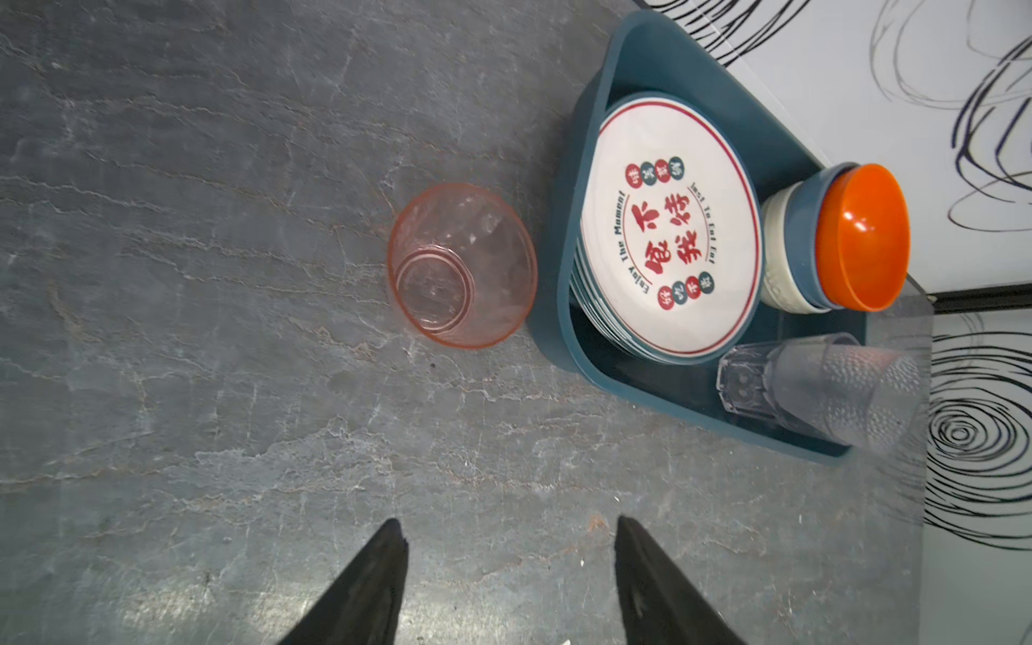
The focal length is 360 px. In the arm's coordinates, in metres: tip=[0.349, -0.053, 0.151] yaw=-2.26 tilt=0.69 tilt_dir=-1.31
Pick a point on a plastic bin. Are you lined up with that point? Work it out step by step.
Plastic bin: pixel (659, 399)
Where the gripper would land if lowered vertically: (405, 433)
Gap right in the picture ≈ 0.138 m
Gap up in the picture ≈ 0.019 m
Picture right, in the arm's axes = (cos(yaw), sin(yaw)) = (cos(-2.26), sin(-2.26)) = (-0.636, -0.772)
Picture up, in the arm's axes = (-sin(yaw), cos(yaw)) = (0.772, -0.636)
Move = gap right · picture right + gap up · picture up = 0.138 · (-0.636, -0.772) + 0.019 · (0.772, -0.636) = (-0.073, -0.119) m
Target = tip + move = (0.349, -0.053) + (-0.073, -0.119) = (0.276, -0.172) m
Length of the move = √((-0.073)² + (-0.119)²) = 0.140 m
Lined up (within 0.02 m)? 0.140 ≥ 0.02, so no
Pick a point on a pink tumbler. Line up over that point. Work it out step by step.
Pink tumbler: pixel (464, 267)
Where the gripper would land if lowered vertically: (405, 433)
Gap right in the picture ≈ 0.037 m
Gap up in the picture ≈ 0.102 m
Picture right, in the arm's axes = (cos(yaw), sin(yaw)) = (cos(-2.26), sin(-2.26)) = (-0.636, -0.772)
Picture up, in the arm's axes = (-sin(yaw), cos(yaw)) = (0.772, -0.636)
Move = gap right · picture right + gap up · picture up = 0.037 · (-0.636, -0.772) + 0.102 · (0.772, -0.636) = (0.055, -0.093) m
Target = tip + move = (0.349, -0.053) + (0.055, -0.093) = (0.404, -0.146) m
Length of the move = √(0.055² + (-0.093)²) = 0.108 m
Lined up already (within 0.02 m)? 0.108 ≥ 0.02, so no
